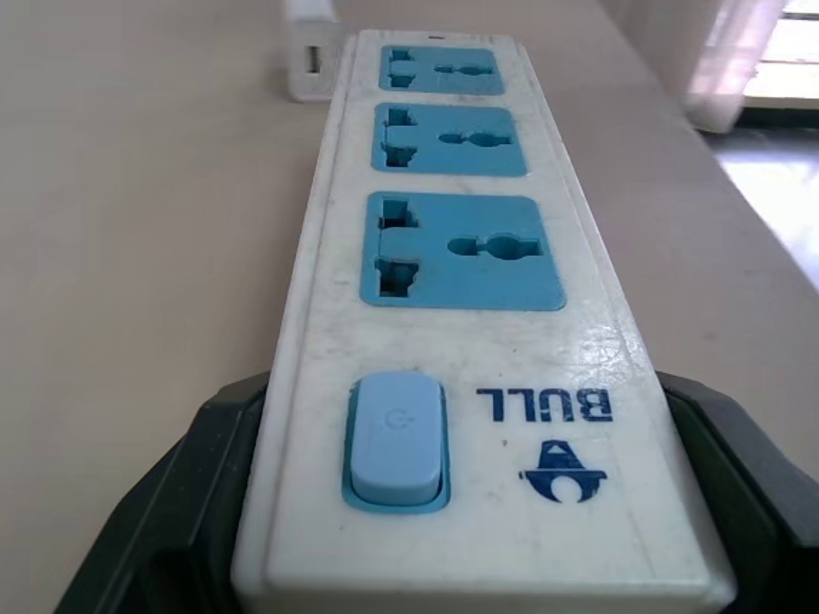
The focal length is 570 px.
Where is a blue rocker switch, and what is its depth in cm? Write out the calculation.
Pixel: (398, 421)
Edge pixels: (348, 441), (445, 441)
Size in pixels = 445 - 348 = 97 px
Real size ≈ 1.2 cm
Distance from the camera = focal length · real size / size in pixels = 570 · 1.2 / 97 = 7.1 cm
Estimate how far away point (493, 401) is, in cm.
7.7
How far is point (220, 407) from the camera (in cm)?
7.9
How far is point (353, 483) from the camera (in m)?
0.07
